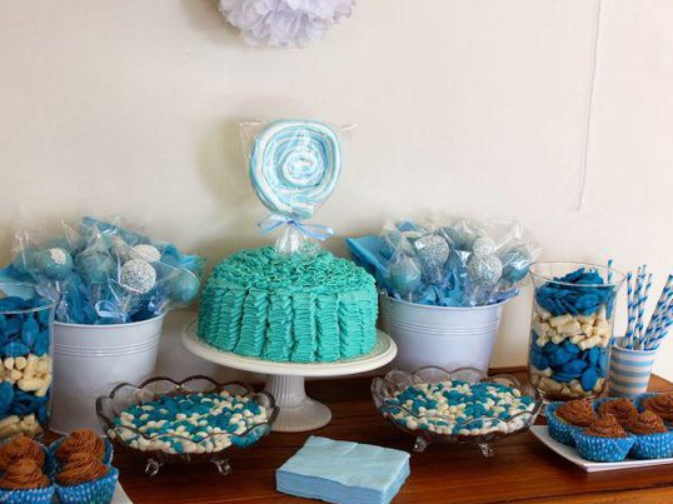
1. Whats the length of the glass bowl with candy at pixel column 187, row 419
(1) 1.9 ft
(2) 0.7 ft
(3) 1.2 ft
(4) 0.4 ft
2
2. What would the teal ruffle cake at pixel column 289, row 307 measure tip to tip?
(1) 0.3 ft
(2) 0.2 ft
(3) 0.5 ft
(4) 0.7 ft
4
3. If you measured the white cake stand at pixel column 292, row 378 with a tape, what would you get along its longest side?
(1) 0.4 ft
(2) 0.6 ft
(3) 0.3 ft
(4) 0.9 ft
4
